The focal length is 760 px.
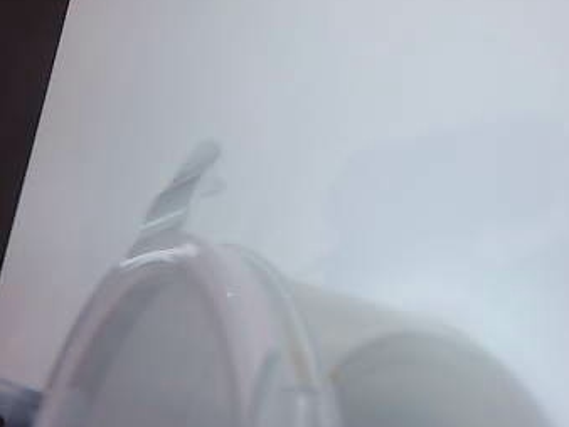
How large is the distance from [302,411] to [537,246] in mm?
88

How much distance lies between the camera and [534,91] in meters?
0.206

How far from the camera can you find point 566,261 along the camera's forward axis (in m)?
0.185

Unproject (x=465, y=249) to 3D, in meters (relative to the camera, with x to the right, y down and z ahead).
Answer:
(0.052, 0.011, 0.218)

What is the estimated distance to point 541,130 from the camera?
20.1 cm

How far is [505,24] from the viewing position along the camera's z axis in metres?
0.223

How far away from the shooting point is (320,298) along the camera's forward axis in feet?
0.919

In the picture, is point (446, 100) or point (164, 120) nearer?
point (446, 100)

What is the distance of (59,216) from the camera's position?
68.6 centimetres

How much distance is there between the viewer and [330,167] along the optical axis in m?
0.298

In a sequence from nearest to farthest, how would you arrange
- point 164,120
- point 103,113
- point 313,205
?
point 313,205 → point 164,120 → point 103,113

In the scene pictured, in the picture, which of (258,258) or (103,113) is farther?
(103,113)

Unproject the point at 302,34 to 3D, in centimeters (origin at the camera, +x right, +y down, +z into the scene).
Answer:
(0.8, -8.2, 34.5)

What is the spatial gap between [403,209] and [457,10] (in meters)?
0.068

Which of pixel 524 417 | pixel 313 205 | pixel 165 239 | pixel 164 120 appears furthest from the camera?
pixel 164 120

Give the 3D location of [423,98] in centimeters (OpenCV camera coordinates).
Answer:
(4.7, -3.9, 25.3)

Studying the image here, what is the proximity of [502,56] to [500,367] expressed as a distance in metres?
0.091

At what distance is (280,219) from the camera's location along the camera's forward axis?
325 mm

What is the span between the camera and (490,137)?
0.218 m

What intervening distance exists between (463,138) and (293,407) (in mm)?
121

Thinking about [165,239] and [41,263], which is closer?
[165,239]

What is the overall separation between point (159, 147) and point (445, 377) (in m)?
0.317

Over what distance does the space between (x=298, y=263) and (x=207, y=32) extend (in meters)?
0.209
